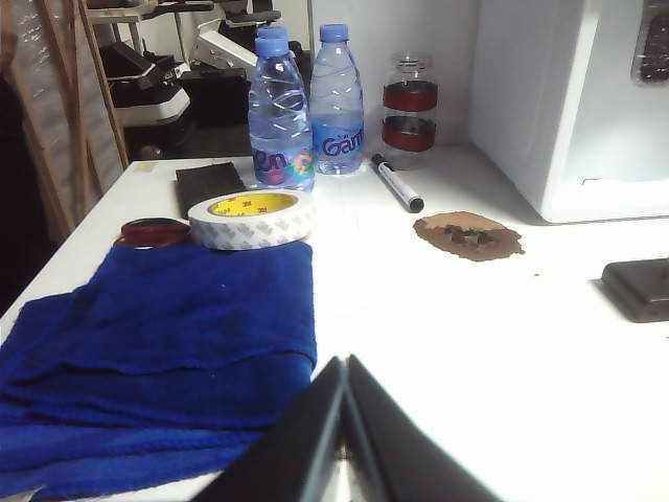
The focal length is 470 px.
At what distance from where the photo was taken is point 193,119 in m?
3.234

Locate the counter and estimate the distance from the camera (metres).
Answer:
[439, 314], 0.353 metres

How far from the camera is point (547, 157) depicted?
443 millimetres

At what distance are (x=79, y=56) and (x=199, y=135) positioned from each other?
113.7 centimetres

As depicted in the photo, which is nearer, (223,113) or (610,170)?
(610,170)

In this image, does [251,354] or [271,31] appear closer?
[251,354]

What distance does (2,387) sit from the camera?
0.291m

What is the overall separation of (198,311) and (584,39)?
36.8 centimetres

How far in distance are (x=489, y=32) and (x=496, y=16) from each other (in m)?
0.021

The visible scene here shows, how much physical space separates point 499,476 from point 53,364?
27.4 cm

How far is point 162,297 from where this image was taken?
0.358 meters

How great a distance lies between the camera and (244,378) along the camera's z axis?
297mm

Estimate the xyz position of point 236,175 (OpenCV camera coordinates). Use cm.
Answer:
(-12.6, -9.1, 55.9)

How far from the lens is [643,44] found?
1.248ft

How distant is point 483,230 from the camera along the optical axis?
17.62 inches

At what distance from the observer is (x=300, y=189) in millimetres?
516

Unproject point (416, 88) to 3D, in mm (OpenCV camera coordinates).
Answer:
(87, -195, 565)

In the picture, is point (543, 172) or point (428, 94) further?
point (428, 94)
